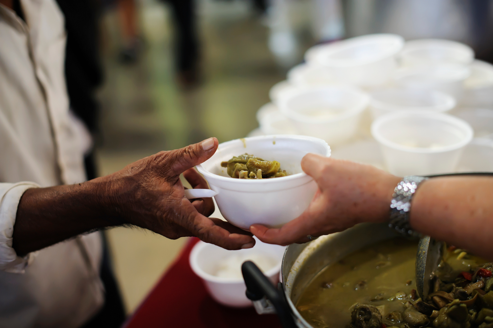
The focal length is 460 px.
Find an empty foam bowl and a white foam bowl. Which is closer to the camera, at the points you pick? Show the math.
Empty foam bowl: pixel (420, 141), depth ≈ 61.3 cm
White foam bowl: pixel (264, 191), depth ≈ 37.5 cm
Compare the depths: 37.5 < 61.3
Closer: white foam bowl
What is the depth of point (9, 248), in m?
0.442
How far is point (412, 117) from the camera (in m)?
0.612
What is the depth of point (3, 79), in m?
0.525
